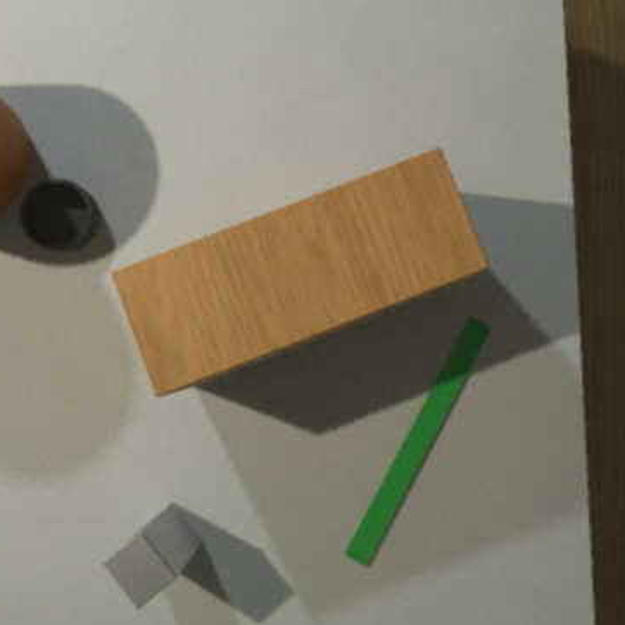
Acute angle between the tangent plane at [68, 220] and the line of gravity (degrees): 90
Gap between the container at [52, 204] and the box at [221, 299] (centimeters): 6.0
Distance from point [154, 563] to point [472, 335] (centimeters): 25.9
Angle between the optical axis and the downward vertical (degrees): 3
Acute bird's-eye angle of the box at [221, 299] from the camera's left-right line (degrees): 21
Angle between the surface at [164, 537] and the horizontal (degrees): 90
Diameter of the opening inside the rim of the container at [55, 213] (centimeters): 4.5
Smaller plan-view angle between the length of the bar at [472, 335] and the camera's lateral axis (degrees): 61
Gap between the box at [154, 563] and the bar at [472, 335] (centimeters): 10.0
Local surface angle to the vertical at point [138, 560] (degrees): 90
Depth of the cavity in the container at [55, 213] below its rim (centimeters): 1.6
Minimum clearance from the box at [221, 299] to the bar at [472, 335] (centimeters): 2.5
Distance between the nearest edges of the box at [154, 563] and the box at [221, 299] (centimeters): 8.1
